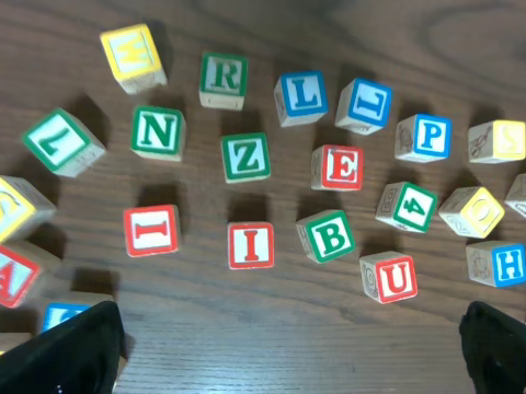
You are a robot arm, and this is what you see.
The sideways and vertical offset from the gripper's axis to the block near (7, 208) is 167 millimeters to the left and 26 millimeters down.
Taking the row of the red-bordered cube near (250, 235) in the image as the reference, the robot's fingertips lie below it.
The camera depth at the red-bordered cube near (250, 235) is 238 millimeters.
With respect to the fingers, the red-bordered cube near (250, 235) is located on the left.
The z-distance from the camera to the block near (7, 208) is 210 millimeters.
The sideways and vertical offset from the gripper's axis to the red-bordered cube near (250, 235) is 25 millimeters to the left and 56 millimeters down.
